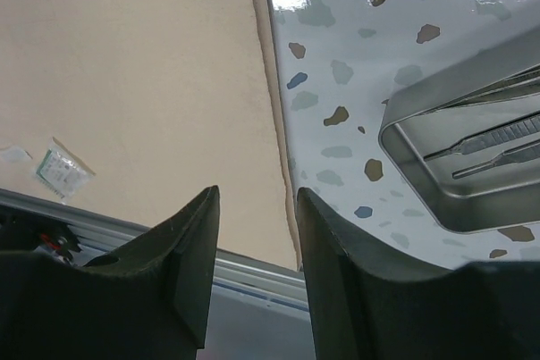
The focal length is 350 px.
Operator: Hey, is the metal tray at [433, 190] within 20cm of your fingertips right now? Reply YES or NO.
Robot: YES
